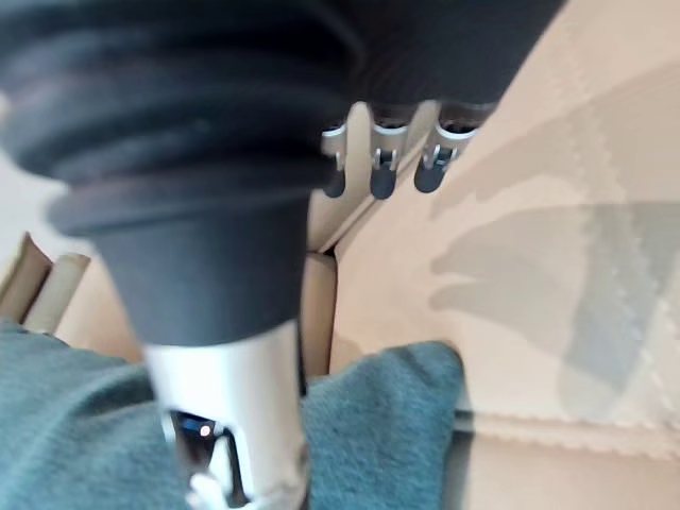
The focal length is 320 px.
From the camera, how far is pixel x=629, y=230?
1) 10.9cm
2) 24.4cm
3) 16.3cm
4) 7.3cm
1
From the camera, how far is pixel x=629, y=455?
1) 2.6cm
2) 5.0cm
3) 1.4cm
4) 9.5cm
4
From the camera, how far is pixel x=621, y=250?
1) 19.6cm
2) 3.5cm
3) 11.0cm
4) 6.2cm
3
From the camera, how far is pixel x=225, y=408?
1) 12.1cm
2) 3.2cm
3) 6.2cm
3
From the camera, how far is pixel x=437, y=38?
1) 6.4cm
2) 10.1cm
1
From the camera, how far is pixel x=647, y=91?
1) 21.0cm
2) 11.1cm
2
